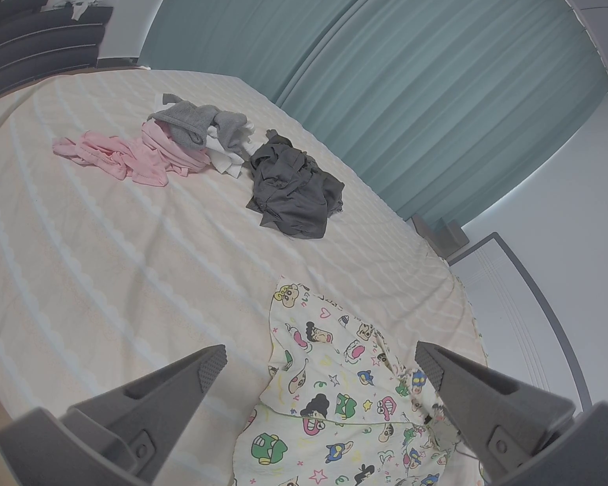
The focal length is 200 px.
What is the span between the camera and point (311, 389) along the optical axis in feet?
0.889

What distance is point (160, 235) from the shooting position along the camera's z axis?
0.285m

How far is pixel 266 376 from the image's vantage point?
0.253 metres

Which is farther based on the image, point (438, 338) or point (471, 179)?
point (471, 179)

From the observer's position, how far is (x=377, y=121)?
1217 mm

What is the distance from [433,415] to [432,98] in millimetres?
1628

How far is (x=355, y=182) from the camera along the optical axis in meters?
1.060

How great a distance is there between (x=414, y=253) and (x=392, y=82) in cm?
110.7

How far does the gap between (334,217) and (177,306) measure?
0.529m

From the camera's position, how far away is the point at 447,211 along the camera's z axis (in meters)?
1.458

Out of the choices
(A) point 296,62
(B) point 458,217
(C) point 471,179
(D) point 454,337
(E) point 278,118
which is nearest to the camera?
(D) point 454,337

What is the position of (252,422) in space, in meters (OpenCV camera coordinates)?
(-0.068, 0.221, 0.194)

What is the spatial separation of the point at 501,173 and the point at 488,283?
94.3 centimetres

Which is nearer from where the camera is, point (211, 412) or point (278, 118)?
point (211, 412)

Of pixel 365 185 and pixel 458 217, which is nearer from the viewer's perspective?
pixel 365 185

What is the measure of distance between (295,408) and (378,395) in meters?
0.194

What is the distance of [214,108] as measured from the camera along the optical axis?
15.52 inches

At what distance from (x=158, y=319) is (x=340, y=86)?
1.537 metres

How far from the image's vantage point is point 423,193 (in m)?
1.418

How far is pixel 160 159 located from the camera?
0.336 m

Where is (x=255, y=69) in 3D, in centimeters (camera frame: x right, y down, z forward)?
(-37.0, -124.9, 118.7)

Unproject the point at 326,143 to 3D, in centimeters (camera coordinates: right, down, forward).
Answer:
(15.3, -73.8, 140.5)

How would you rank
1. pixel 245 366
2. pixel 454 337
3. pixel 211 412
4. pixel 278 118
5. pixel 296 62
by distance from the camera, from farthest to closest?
pixel 296 62, pixel 278 118, pixel 454 337, pixel 245 366, pixel 211 412
